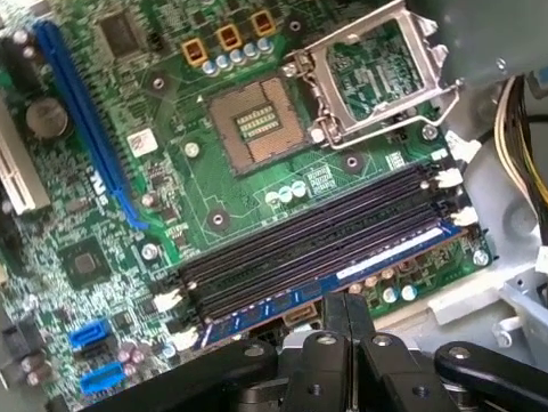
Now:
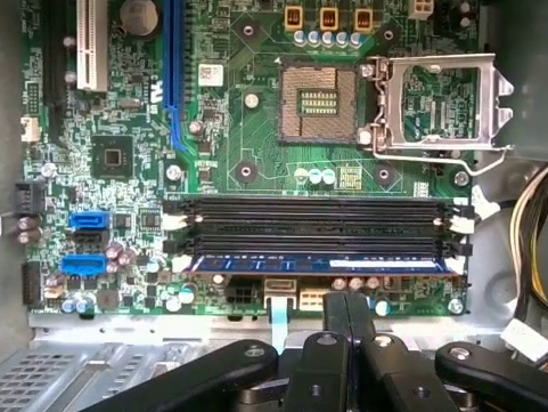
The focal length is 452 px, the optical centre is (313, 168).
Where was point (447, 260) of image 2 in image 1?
[452, 218]
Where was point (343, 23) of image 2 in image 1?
[246, 34]
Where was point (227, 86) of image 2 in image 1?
[162, 146]
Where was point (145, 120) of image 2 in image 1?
[99, 214]
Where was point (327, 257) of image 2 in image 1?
[333, 270]
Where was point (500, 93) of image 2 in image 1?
[425, 33]
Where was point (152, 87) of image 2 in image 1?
[91, 179]
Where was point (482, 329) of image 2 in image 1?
[518, 267]
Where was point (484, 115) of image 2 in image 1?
[420, 62]
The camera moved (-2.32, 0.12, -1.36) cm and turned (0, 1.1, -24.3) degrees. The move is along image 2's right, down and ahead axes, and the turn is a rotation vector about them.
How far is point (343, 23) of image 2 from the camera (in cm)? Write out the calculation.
Same point in image 1: (246, 34)
Lens distortion: small
Corrected for the turn = (246, 34) rotated by (0, -1.1, 24.3) degrees = (299, 16)
Disparity in x = 299 − 343 = -44 px
Pixels from centre = 299 − 313 = -14 px
Depth = (focal length × move right − pixels from centre × move ahead) / disparity = (452 × (-2.32) − (-14) × (-1.36)) / (-44) = (-1048.64 − 19.04) / (-44) = -1067.68 / (-44) = 24.3 cm
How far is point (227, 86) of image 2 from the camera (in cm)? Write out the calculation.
Same point in image 1: (162, 146)
Lens distortion: small
Corrected for the turn = (162, 146) rotated by (0, -1.1, 24.3) degrees = (175, 83)
Disparity in x = 175 − 227 = -52 px
Pixels from centre = 175 − 313 = -138 px
Depth = (focal length × move right − pixels from centre × move ahead) / disparity = (452 × (-2.32) − (-138) × (-1.36)) / (-52) = (-1048.64 − 187.68) / (-52) = -1236.32 / (-52) = 23.8 cm
